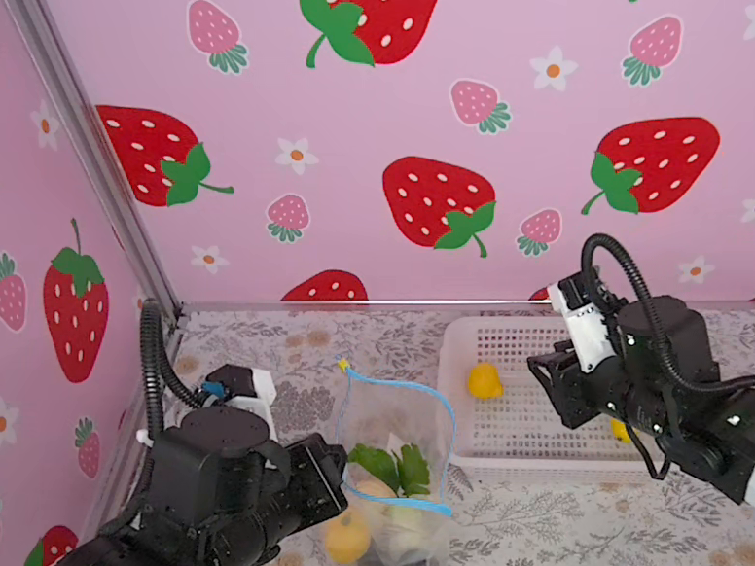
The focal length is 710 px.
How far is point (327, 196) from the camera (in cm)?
111.3
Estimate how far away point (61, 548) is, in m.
0.963
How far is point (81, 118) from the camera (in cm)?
96.3
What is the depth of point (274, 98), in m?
0.987
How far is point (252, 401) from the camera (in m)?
0.583
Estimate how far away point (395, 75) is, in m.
0.953
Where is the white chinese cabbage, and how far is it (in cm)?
(397, 532), 87.6 cm
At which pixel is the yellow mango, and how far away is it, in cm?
(345, 543), 85.1 cm
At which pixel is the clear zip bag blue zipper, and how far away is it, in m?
(405, 442), 0.850 m
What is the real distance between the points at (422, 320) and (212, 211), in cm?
37.9
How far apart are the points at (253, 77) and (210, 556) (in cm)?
71.7
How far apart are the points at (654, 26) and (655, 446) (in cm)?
57.8
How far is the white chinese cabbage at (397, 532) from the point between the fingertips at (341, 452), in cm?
24.3
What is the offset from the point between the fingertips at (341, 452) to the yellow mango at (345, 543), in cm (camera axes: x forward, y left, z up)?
18.4, 2.9, -12.9
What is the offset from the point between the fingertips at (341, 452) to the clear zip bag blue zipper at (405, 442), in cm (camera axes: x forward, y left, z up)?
18.3, -4.3, -0.8
